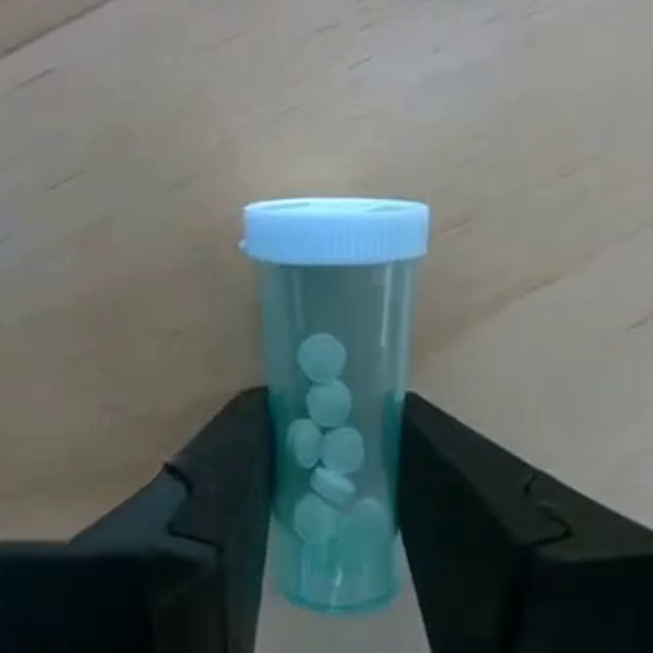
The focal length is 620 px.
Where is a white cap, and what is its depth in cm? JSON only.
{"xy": [303, 230], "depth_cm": 8.4}
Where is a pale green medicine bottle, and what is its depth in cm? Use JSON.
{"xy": [337, 249], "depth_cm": 8.4}
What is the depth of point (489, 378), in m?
0.121
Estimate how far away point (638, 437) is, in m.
0.130
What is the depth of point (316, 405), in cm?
9.0
